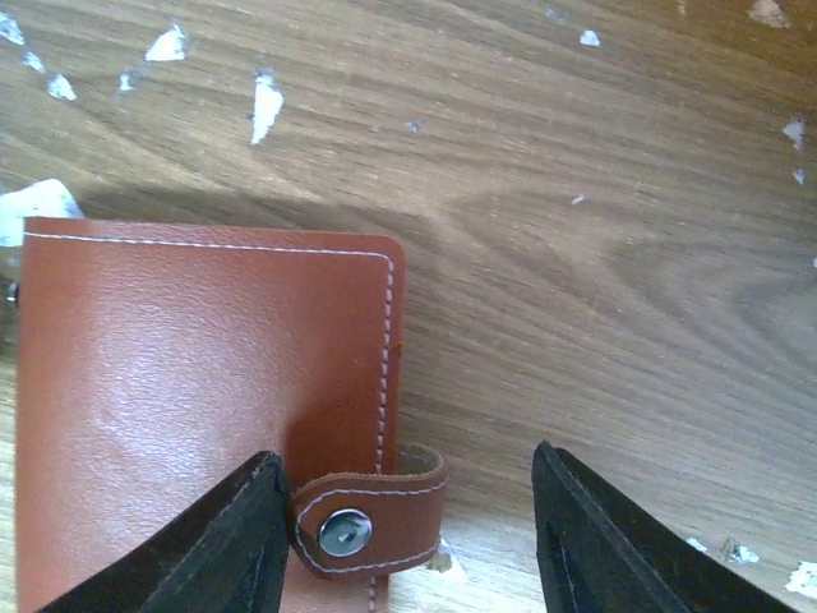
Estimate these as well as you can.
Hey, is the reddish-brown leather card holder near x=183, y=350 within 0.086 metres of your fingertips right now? yes
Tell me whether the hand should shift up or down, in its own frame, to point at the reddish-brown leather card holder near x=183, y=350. up
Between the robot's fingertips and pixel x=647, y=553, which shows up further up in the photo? the robot's fingertips
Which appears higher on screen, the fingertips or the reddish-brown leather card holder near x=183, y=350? the reddish-brown leather card holder near x=183, y=350
